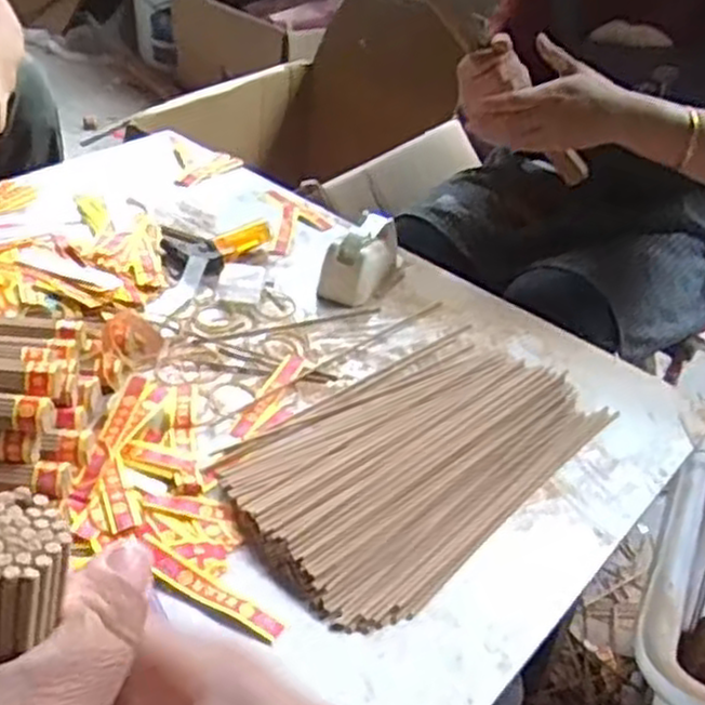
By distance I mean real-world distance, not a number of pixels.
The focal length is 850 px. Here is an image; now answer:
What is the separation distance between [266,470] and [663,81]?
2.265ft

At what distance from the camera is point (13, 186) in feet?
3.323

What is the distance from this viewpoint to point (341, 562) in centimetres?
59.8

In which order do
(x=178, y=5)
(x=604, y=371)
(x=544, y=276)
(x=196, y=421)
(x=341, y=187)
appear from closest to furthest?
(x=196, y=421) < (x=604, y=371) < (x=544, y=276) < (x=341, y=187) < (x=178, y=5)

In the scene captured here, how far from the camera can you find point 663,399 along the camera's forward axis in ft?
2.632

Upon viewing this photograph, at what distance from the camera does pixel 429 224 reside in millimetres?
1019

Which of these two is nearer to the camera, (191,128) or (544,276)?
(544,276)

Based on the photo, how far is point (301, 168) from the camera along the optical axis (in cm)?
152.5

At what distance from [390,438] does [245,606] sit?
0.637 feet

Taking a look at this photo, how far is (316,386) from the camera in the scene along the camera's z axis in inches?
30.24

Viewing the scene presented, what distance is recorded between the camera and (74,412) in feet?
2.095

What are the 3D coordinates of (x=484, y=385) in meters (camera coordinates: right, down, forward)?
(0.119, 0.029, 0.772)

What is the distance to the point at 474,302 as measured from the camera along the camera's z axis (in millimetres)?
910

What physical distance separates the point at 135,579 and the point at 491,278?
0.818m

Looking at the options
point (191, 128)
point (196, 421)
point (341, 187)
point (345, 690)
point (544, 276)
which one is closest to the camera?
point (345, 690)

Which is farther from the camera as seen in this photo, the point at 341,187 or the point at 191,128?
the point at 191,128

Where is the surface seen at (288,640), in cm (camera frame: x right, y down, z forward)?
(-4.3, 19.0, 56.1)

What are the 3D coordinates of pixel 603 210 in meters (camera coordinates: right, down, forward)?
(0.323, -0.184, 1.109)

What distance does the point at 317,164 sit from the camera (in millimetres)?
1525

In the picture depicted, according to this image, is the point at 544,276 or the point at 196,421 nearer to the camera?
the point at 196,421

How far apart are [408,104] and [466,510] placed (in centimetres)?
99.6

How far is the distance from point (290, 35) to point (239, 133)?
2.404 feet

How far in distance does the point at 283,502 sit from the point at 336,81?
1.035 metres
